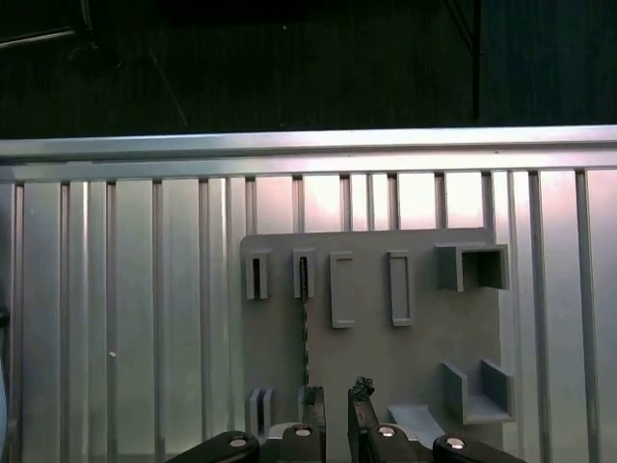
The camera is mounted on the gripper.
Q1. Please report the distance between the lens and the spot at <326, 33>.
A1. about 46 inches

Q2. Please report the distance between the lens and the spot at <165, 177>.
A2. about 13 inches

Q3. Please report the distance between the lens and the spot at <71, 120>.
A3. about 45 inches

Q4. Please report the distance between the lens and the spot at <220, 245>.
A4. about 13 inches

Q5. Please report the distance between the lens and the spot at <299, 367>.
A5. about 12 inches

Q6. Please report the distance between the lens and the spot at <100, 392>.
A6. about 12 inches

Q7. Measure the straight-line distance from the spot at <299, 367> to the spot at <220, 245>.
A7. about 5 inches

Q8. From the camera, how far is the spot at <211, 367>?
A8. about 12 inches

